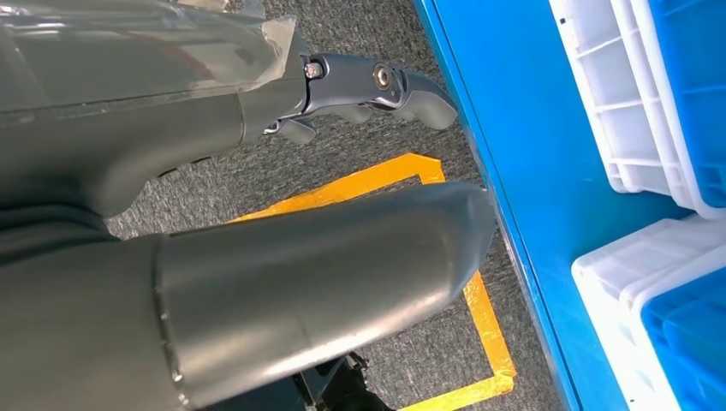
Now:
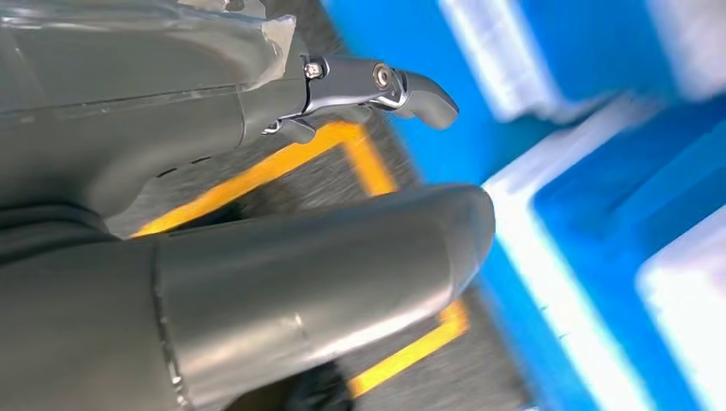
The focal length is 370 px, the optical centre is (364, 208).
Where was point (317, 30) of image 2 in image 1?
[410, 56]
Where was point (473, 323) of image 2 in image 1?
[524, 381]
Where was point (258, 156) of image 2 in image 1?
[331, 176]
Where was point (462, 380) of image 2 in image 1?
out of view
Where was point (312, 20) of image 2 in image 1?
[407, 45]
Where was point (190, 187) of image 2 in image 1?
[260, 198]
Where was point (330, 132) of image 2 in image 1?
[408, 162]
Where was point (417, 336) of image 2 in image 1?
[463, 383]
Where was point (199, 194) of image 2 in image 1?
[268, 206]
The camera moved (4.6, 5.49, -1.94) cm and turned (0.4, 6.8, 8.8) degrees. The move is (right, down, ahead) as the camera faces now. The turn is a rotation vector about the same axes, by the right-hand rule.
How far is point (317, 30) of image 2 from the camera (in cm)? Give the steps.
Match in image 1: (410, 56)
Lens distortion: small
With the camera's turn undone = (410, 56) rotated by (-0.4, -6.8, -8.8) degrees = (343, 58)
Parallax in y = 58 - 30 = 28 px
Pixels from centre = 58 - 208 = -150 px
Depth = (focal length · move down - pixels from centre · move ahead) / parallax = (370 · 5.49 - (-150) · (-1.94)) / 28 = (2031.3 - 291) / 28 = 1740.3 / 28 = 62.2 cm
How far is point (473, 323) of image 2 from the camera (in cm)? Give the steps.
Match in image 1: (524, 381)
Lens distortion: small
With the camera's turn undone = (524, 381) rotated by (-0.4, -6.8, -8.8) degrees = (498, 354)
Parallax in y = 354 - 323 = 31 px
Pixels from centre = 354 - 208 = 146 px
Depth = (focal length · move down - pixels from centre · move ahead) / parallax = (370 · 5.49 - 146 · (-1.94)) / 31 = (2031.3 - (-283.24)) / 31 = 2314.54 / 31 = 74.7 cm
